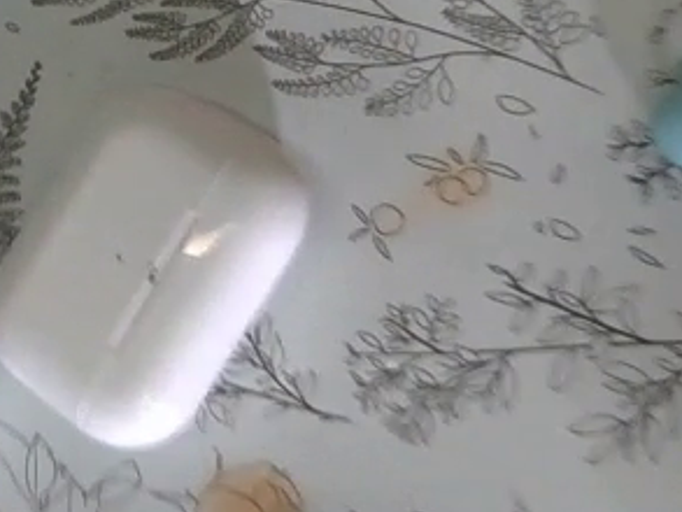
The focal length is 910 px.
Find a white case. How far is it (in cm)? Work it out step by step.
Pixel: (147, 301)
Edges: (51, 406), (238, 117)
Span in pixels = √((238 - 51)² + (406 - 117)²) = 344 px
Actual span ≈ 6.0 cm
Depth = focal length × actual span / span in pixels = 910 × 6.0 / 344 = 15.9 cm
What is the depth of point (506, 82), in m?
0.16
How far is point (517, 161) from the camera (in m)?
0.16
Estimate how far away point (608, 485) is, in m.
0.15
